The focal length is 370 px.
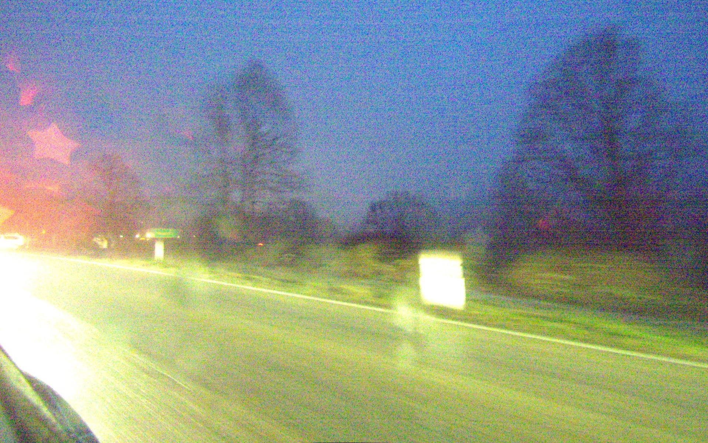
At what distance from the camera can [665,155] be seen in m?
29.9

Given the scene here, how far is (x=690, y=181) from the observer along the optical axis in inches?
1333

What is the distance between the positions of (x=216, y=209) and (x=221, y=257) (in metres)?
4.33

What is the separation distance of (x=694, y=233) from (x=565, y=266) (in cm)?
2833

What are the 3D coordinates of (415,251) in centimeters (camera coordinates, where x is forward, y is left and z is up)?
(1318, -240, -109)

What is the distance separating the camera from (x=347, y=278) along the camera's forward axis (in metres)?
12.8

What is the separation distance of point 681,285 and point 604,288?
135 centimetres

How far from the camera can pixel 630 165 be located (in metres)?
31.0

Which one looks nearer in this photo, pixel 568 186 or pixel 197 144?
pixel 197 144

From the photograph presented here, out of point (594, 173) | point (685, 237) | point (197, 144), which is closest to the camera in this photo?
point (197, 144)

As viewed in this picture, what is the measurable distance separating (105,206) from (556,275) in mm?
73264

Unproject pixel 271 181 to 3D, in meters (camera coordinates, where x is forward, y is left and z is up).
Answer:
(29.26, 6.12, 3.01)

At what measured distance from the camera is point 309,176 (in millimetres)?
24936

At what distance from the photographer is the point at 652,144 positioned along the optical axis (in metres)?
29.3

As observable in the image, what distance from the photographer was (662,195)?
3094 centimetres

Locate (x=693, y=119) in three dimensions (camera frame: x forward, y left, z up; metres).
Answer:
(32.28, -30.24, 8.57)

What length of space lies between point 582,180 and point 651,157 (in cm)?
486

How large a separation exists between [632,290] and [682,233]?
3457 centimetres

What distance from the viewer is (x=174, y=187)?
2495 centimetres

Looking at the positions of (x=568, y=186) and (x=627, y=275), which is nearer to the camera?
(x=627, y=275)

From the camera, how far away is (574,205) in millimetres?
34184

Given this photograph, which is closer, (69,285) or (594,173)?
(69,285)

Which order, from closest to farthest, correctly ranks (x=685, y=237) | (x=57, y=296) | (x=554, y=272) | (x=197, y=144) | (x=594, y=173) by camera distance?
1. (x=57, y=296)
2. (x=554, y=272)
3. (x=197, y=144)
4. (x=594, y=173)
5. (x=685, y=237)
